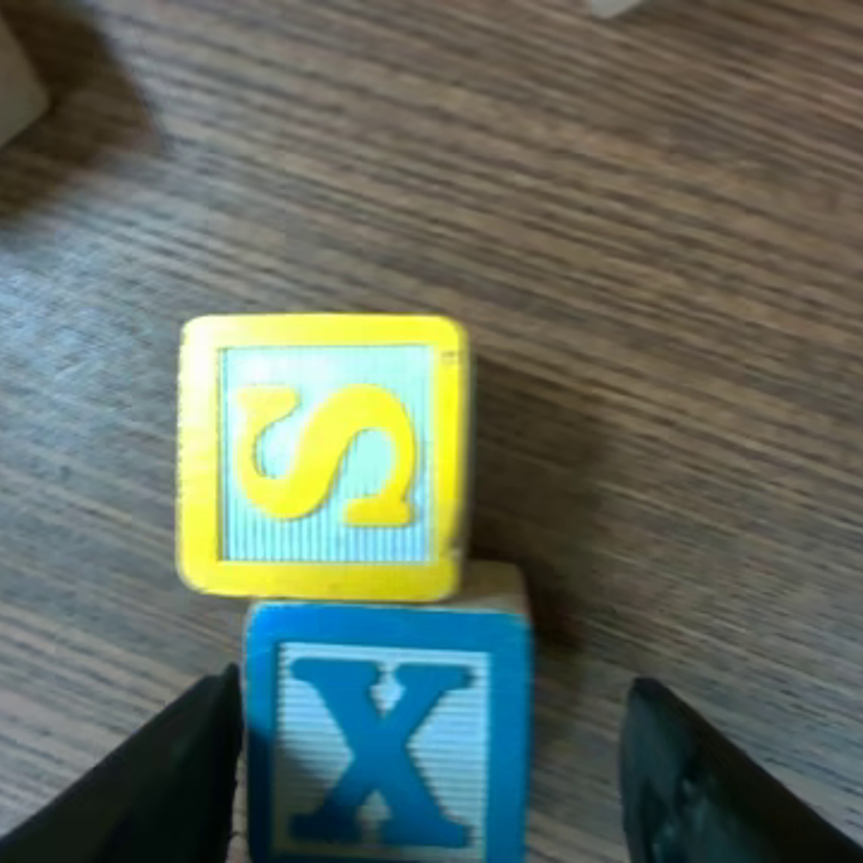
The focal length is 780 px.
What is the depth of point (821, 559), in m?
0.106
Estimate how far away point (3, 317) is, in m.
0.115
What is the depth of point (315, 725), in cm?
8.1
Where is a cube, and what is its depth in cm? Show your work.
Pixel: (387, 684)
Edges: (245, 713), (528, 713)
Size in pixels = 528 - 245 = 283 px
Actual size: about 2.9 cm
Distance = focal length * actual size / size in pixels = 780 * 2.9 / 283 = 8.0 cm
